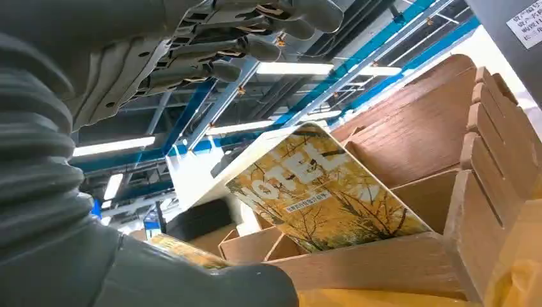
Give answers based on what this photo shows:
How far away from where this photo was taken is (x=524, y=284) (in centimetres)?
7.5

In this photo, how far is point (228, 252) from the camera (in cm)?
23.7

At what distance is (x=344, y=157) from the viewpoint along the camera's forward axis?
0.08 m

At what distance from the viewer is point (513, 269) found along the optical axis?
0.08 meters

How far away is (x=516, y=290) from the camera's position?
0.240 feet

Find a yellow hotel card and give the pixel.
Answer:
[326,192]

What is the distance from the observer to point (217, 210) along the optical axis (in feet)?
3.75
